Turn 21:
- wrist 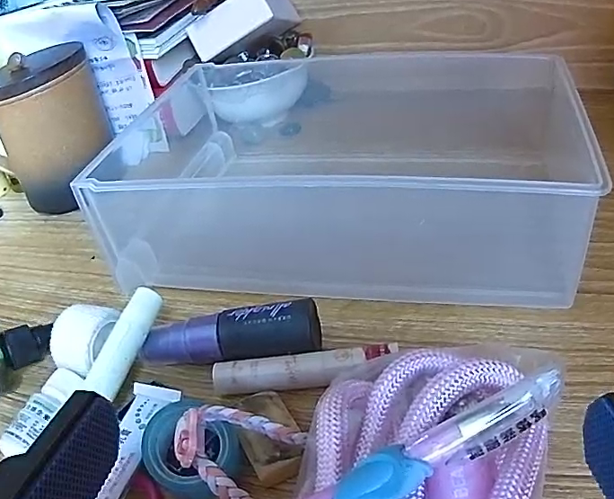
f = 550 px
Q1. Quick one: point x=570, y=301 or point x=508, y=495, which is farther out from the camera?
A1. point x=570, y=301

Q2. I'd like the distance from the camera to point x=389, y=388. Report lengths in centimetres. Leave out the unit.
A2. 18.6

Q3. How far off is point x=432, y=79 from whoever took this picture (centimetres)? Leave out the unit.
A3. 34.3

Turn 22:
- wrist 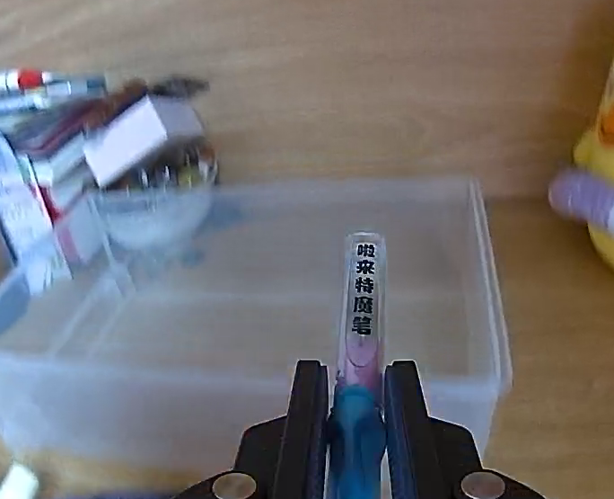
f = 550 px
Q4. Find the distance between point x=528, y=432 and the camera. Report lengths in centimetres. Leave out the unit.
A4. 23.9

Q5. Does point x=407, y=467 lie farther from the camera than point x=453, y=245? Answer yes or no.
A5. no

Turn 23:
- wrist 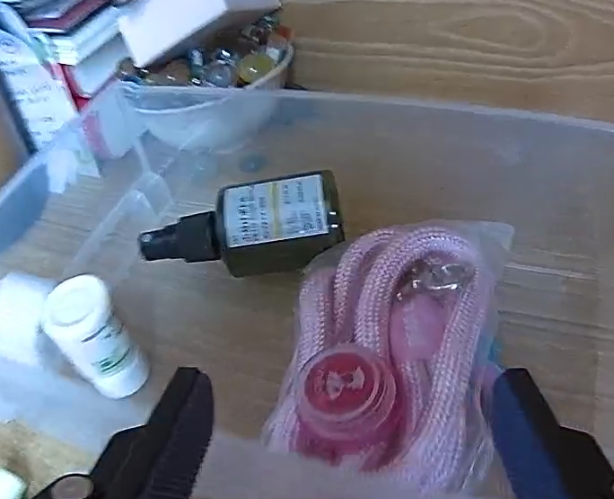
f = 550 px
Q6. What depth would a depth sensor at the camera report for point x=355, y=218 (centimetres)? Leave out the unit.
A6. 27.1

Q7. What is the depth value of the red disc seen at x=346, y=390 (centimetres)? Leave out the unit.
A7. 16.5

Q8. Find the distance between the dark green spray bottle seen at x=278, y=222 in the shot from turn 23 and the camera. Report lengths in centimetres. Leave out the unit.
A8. 22.8

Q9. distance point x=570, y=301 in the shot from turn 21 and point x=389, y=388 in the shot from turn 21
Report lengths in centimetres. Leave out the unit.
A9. 11.5

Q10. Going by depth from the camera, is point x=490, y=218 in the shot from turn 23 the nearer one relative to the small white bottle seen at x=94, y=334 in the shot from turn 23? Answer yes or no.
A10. no

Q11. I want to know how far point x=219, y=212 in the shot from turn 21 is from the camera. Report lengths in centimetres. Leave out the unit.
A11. 25.9

